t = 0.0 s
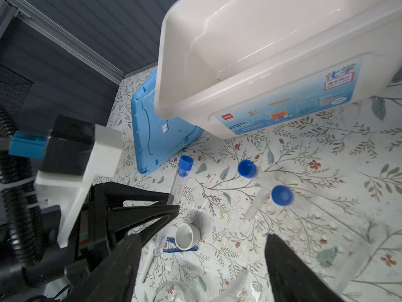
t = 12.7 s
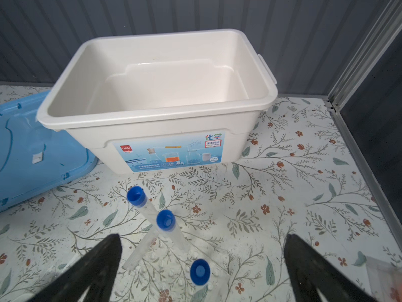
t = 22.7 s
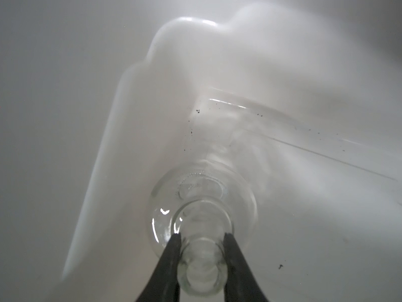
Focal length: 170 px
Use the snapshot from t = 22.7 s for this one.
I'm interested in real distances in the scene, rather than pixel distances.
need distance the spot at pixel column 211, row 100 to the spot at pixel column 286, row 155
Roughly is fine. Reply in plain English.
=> Just about 10 cm.
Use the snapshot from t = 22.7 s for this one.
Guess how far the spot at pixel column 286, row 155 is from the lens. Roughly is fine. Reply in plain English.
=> I'd estimate 18 cm.
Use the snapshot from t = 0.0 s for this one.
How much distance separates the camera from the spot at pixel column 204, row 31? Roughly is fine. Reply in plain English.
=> Somewhere near 35 cm.
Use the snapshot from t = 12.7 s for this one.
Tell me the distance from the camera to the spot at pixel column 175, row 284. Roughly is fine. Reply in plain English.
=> About 26 cm.
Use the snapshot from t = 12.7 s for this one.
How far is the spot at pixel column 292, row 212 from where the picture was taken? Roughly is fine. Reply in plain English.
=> It's about 31 cm away.
